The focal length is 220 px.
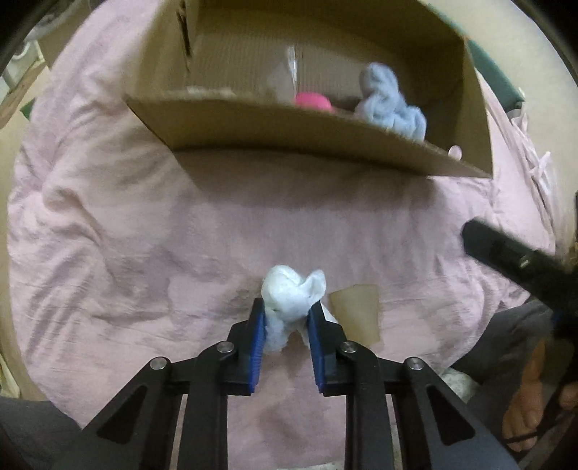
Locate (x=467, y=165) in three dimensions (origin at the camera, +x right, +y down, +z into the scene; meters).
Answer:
(0.141, -0.063, 0.122)

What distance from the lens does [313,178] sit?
0.168m

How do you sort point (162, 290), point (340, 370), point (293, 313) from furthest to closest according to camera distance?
point (162, 290), point (293, 313), point (340, 370)

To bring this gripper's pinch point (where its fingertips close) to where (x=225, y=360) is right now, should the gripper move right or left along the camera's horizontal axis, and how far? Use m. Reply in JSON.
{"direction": "left", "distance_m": 0.022}

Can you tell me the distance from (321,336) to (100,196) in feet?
0.544

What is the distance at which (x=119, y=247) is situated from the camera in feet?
0.375

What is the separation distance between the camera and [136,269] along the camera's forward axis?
11.9cm

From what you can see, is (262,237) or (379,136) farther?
(262,237)

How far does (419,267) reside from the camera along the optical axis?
0.180 metres

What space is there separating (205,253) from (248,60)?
175 millimetres

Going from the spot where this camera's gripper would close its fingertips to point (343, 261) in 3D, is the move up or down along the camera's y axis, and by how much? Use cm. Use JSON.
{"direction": "up", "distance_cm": 2.3}

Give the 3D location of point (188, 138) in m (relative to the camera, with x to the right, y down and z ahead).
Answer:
(-0.064, -0.069, 0.122)

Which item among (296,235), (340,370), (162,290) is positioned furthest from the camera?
(296,235)

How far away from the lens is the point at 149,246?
0.400 feet

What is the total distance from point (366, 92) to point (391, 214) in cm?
10.9

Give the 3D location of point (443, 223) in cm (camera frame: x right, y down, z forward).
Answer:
(16.9, -2.4, 19.6)

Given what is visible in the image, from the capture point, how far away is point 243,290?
0.455 ft

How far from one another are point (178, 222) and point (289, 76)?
0.163m

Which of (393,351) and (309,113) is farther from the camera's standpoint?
(393,351)

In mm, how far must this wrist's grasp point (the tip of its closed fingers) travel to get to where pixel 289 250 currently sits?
38

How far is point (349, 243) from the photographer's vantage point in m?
0.166

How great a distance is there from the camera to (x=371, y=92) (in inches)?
5.42

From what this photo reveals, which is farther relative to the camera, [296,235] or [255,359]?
[296,235]

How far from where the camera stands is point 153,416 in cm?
4.1

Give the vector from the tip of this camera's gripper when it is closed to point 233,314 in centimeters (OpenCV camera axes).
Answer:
(-3.3, 0.9, 0.3)

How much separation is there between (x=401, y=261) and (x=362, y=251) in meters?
0.043

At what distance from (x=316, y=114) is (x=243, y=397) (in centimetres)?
16.1
